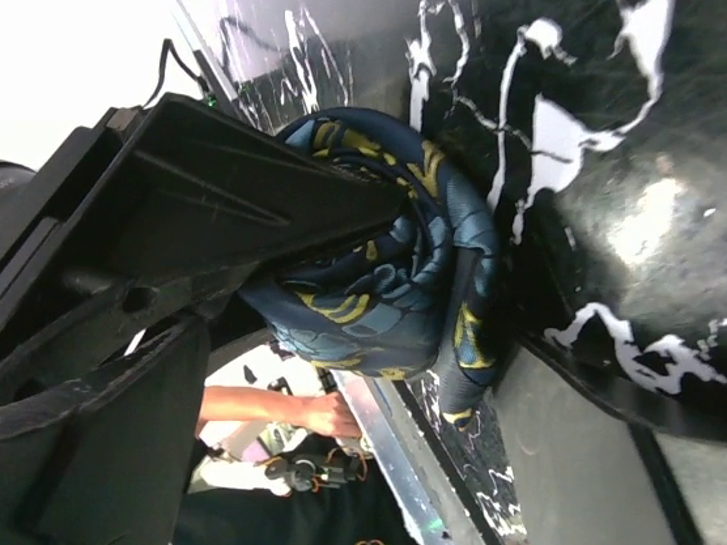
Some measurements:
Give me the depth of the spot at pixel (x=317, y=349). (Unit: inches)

6.0 in, roughly.

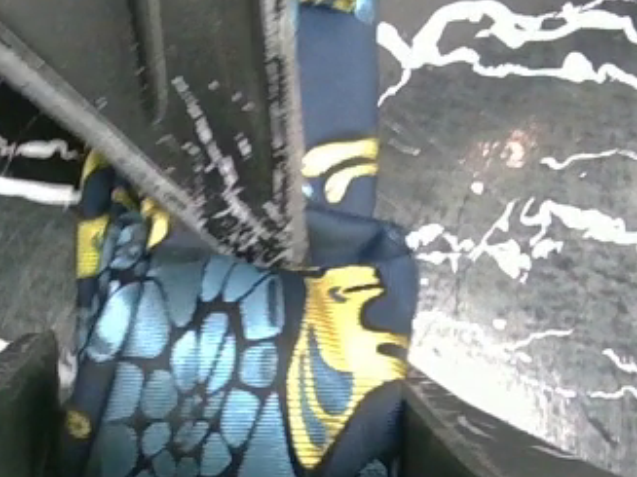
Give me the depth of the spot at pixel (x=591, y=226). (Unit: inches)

7.3 in, roughly.

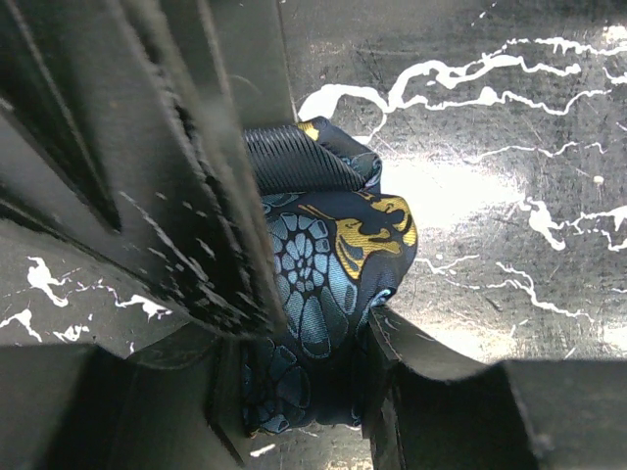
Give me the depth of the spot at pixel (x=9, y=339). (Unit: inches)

6.2 in, roughly.

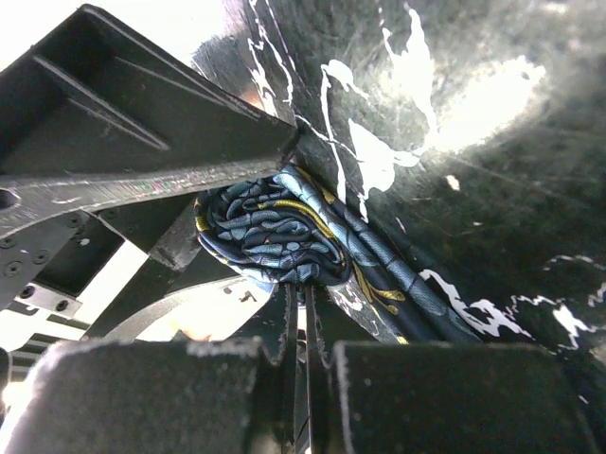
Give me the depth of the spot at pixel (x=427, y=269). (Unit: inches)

3.7 in, roughly.

